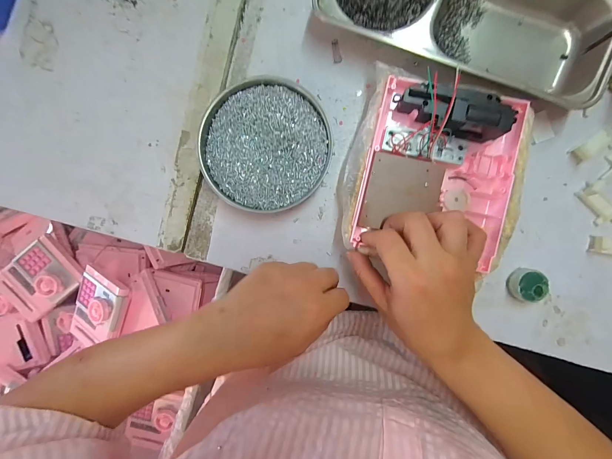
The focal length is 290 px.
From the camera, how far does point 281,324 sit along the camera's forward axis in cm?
22.6

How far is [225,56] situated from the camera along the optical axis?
310 mm

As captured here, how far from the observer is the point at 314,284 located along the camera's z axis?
247 millimetres

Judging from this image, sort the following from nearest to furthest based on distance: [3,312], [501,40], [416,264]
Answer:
[416,264]
[501,40]
[3,312]

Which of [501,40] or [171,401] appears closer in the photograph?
[501,40]

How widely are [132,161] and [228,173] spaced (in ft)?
0.375

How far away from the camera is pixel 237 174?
0.302 m

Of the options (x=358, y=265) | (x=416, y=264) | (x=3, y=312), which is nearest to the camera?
(x=416, y=264)

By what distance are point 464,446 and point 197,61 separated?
1.397 ft

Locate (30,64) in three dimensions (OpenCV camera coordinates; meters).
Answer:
(-0.311, -0.185, 0.323)

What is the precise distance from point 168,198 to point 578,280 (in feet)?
1.466

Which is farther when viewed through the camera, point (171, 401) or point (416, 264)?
point (171, 401)

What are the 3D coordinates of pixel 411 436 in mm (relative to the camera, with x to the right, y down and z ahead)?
(75, 148, 205)

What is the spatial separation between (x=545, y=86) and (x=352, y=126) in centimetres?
20.2

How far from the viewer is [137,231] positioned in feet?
1.056

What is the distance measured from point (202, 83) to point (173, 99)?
36 millimetres

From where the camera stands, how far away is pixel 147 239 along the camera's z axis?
0.318 metres

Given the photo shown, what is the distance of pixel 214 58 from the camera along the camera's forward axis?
0.310 metres

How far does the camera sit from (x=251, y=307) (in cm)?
23.3

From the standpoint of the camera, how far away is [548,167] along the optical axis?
0.995 feet

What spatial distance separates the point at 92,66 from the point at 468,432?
1.694 feet

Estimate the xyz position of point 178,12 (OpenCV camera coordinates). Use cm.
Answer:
(-13.9, -23.6, 31.1)
